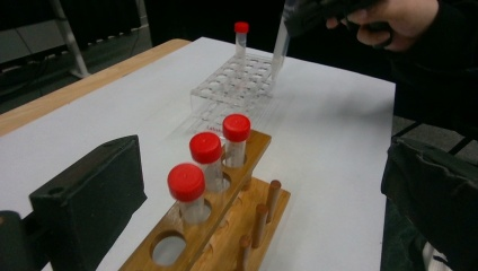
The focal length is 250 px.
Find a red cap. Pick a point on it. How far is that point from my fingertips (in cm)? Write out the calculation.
Where the fingertips would meet: at (259, 152), depth ≈ 11.4 cm
Red cap: at (186, 184), depth ≈ 13.5 cm
Forward = object depth - fingertip depth = 13.5 - 11.4 = 2.1 cm
Right of the fingertips ≈ -3.9 cm
Down from the fingertips ≈ 1.9 cm
Distance = √(forward² + right² + down²) = √(2.1² + (-3.9)² + 1.9²) = 4.8 cm
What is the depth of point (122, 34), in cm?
235.6
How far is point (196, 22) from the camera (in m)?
1.406
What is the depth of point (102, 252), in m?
0.068
